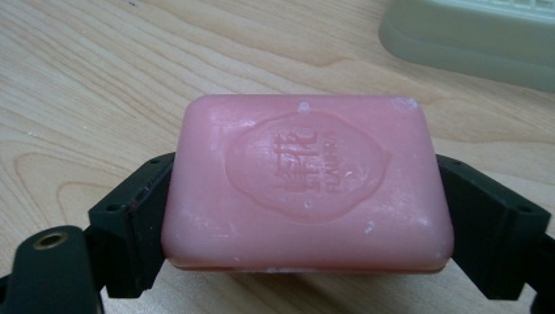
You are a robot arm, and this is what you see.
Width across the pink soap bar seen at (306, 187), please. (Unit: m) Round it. 0.05 meters
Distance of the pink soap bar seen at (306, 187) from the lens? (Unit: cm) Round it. It's about 7 centimeters away.
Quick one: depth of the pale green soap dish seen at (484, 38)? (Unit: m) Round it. Around 0.12 meters.
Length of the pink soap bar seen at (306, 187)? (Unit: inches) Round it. Best guess, 3 inches.
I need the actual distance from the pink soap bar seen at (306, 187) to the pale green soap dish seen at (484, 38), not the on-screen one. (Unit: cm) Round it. About 12 centimeters, straight-line.
